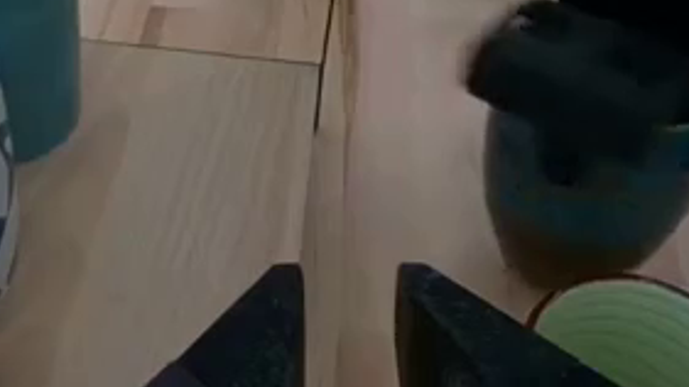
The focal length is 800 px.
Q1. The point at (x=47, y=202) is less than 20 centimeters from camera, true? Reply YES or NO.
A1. NO.

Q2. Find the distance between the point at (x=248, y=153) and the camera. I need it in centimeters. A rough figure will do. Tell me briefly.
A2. Seen from the camera, the point at (x=248, y=153) lies at a depth of 40 centimeters.

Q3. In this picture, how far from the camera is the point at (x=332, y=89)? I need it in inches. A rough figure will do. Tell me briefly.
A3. The point at (x=332, y=89) appears at a camera distance of 20 inches.

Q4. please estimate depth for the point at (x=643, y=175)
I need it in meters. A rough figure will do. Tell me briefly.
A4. Seen from the camera, the point at (x=643, y=175) lies at a depth of 0.32 meters.

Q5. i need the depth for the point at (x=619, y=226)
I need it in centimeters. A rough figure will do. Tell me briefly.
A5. Seen from the camera, the point at (x=619, y=226) lies at a depth of 35 centimeters.

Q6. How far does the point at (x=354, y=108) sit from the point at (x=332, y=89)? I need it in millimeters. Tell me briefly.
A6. Measured in 3D, the distance from the point at (x=332, y=89) to the point at (x=354, y=108) is 23 millimeters.

